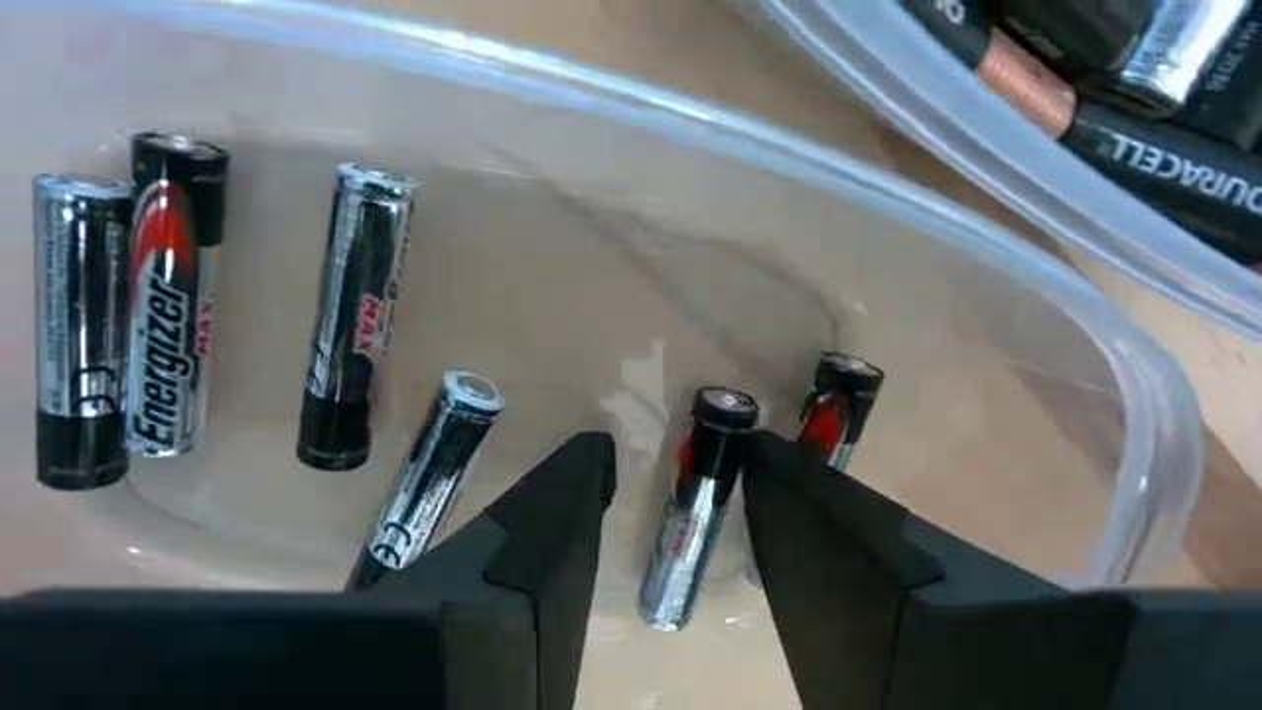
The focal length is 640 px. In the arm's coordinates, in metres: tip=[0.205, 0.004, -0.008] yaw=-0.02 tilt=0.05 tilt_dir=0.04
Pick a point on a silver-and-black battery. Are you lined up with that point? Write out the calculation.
Silver-and-black battery: at (724, 407)
Where the gripper would land: (689, 465)
Offset right in the image ≈ 0.005 m
Offset up in the image ≈ 0.012 m
Image right, in the arm's axes = (cos(yaw), sin(yaw)) = (cos(-0.02), sin(-0.02)) = (1.000, -0.020)
Image up, in the arm's axes = (-sin(yaw), cos(yaw)) = (0.020, 1.000)
Move = offset right × image right + offset up × image up = 0.005 × (1.000, -0.020) + 0.012 × (0.020, 1.000) = (0.005, 0.012) m
Goal = tip + move = (0.205, 0.004) + (0.005, 0.012) = (0.210, 0.016) m
Distance to move = √(0.005² + 0.012²) = 0.013 m
Lined up (within 0.02 m)? 0.013 < 0.02, so yes
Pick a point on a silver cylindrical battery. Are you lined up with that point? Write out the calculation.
Silver cylindrical battery: at (466, 405)
Where the gripper would land: (689, 465)
Offset right in the image ≈ -0.034 m
Offset up in the image ≈ 0.016 m
Image right, in the arm's axes = (cos(yaw), sin(yaw)) = (cos(-0.02), sin(-0.02)) = (1.000, -0.020)
Image up, in the arm's axes = (-sin(yaw), cos(yaw)) = (0.020, 1.000)
Move = offset right × image right + offset up × image up = -0.034 × (1.000, -0.020) + 0.016 × (0.020, 1.000) = (-0.034, 0.017) m
Goal = tip + move = (0.205, 0.004) + (-0.034, 0.017) = (0.171, 0.021) m
Distance to move = √((-0.034)² + 0.017²) = 0.038 m
Lined up (within 0.02 m)? 0.038 ≥ 0.02, so no
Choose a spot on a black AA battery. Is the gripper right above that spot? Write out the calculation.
Black AA battery: at (81, 204)
Where the gripper would land: (689, 465)
Offset right in the image ≈ -0.079 m
Offset up in the image ≈ 0.045 m
Image right, in the arm's axes = (cos(yaw), sin(yaw)) = (cos(-0.02), sin(-0.02)) = (1.000, -0.020)
Image up, in the arm's axes = (-sin(yaw), cos(yaw)) = (0.020, 1.000)
Move = offset right × image right + offset up × image up = -0.079 × (1.000, -0.020) + 0.045 × (0.020, 1.000) = (-0.078, 0.047) m
Goal = tip + move = (0.205, 0.004) + (-0.078, 0.047) = (0.127, 0.051) m
Distance to move = √((-0.078)² + 0.047²) = 0.091 m
Lined up (within 0.02 m)? 0.091 ≥ 0.02, so no
